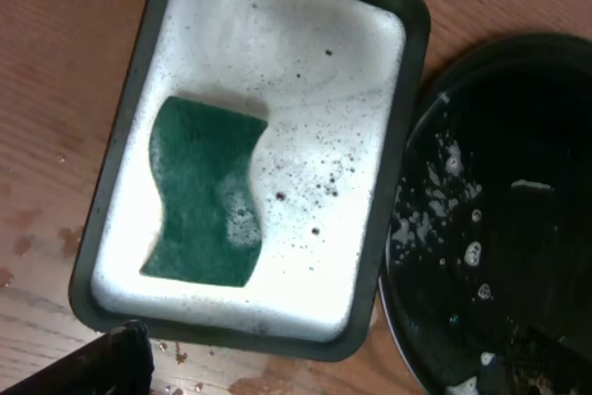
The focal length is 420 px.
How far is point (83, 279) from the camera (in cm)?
25.8
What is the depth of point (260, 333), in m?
0.293
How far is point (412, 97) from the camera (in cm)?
31.5
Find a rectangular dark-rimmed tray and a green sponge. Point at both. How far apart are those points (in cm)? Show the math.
Rectangular dark-rimmed tray: at (105, 196), depth ~ 26.1 cm
Green sponge: at (205, 189), depth ~ 26.6 cm
Gap in the image plane ~ 6.2 cm
Depth gap = 26.6 - 26.1 = 0.5 cm
Total distance = sqrt(gap in the image plane**2 + depth gap**2) = sqrt(6.2**2 + 0.5**2) = 6.2 cm
